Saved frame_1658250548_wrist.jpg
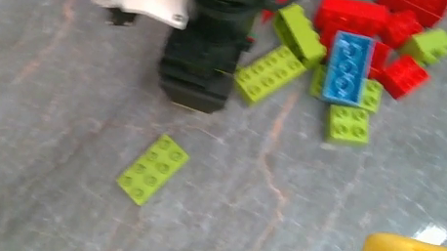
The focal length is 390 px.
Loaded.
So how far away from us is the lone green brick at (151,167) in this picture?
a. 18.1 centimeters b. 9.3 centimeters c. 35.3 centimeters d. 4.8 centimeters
c

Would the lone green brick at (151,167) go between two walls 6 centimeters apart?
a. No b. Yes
b

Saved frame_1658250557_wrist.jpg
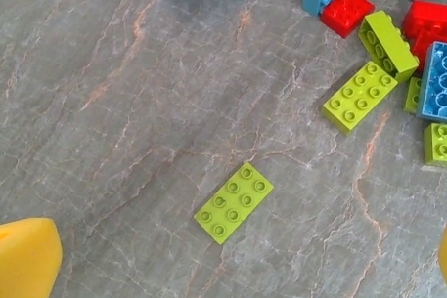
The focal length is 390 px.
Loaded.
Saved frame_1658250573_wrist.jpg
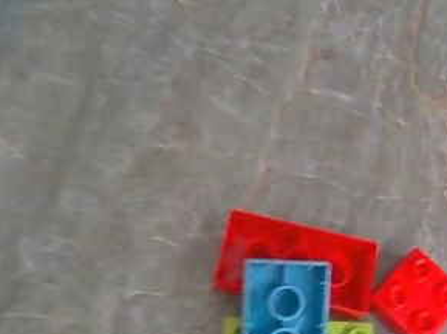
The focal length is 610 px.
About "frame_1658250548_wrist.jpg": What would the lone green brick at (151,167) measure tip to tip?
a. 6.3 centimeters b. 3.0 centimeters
a

